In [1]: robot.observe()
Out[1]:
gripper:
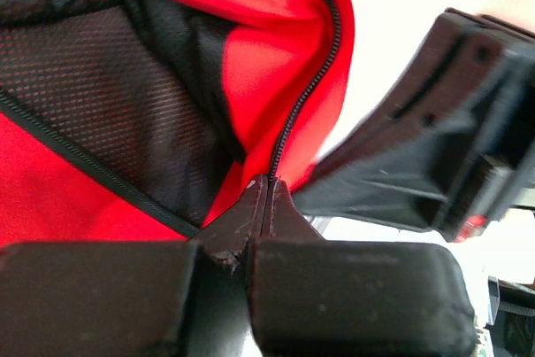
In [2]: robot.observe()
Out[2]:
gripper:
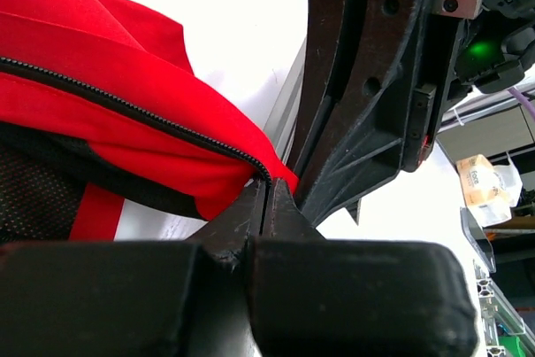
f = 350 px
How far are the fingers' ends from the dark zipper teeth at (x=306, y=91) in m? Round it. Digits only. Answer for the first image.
0.04
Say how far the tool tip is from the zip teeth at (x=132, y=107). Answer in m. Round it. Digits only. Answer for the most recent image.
0.06
